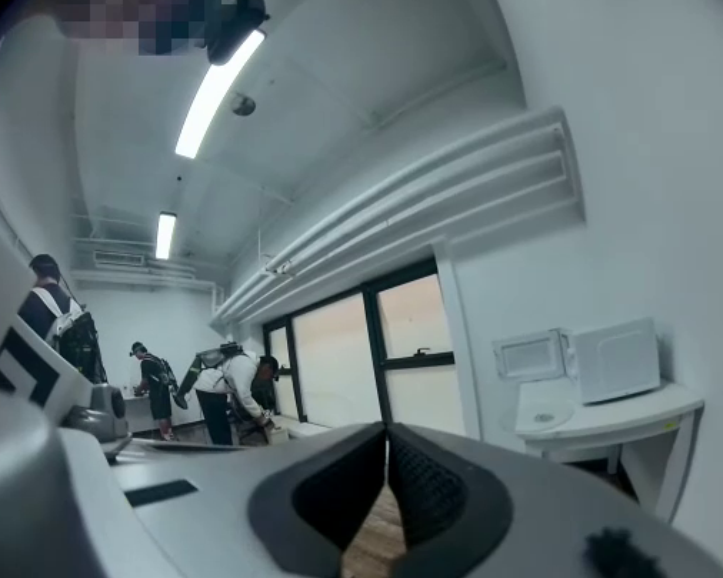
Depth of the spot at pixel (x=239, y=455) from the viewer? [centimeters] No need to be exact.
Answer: The spot at pixel (x=239, y=455) sits about 6 centimeters away.
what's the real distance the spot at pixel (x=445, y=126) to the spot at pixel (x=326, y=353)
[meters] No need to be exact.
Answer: approx 2.69 meters
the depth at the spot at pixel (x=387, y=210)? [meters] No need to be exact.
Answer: Looks like 1.52 meters.
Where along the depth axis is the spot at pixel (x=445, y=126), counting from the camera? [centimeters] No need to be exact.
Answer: 147 centimeters from the camera.
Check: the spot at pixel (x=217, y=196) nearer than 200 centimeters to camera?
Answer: No
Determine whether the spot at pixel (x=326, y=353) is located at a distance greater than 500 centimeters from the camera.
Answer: No
